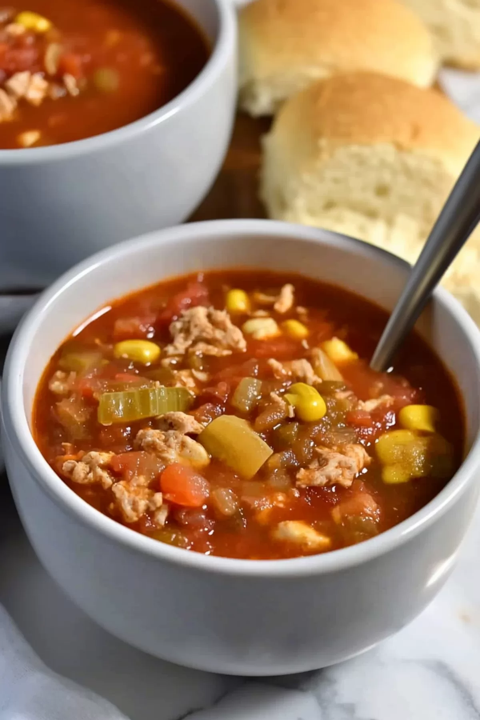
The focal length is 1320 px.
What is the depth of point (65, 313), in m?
0.330
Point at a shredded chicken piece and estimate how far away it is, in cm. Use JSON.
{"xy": [205, 333], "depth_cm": 33.1}
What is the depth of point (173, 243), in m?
0.341
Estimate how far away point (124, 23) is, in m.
0.411
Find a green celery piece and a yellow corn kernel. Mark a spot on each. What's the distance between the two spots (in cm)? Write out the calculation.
Green celery piece: at (142, 404), depth ≈ 31.2 cm
Yellow corn kernel: at (137, 351), depth ≈ 32.8 cm
Difference across the image ≈ 1.3 cm
Depth difference = 32.8 - 31.2 = 1.6 cm
Distance = √(difference across the image² + depth difference²) = √(1.3² + 1.6²) = 2.1 cm
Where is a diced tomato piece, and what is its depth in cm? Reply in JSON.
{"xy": [137, 465], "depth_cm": 29.9}
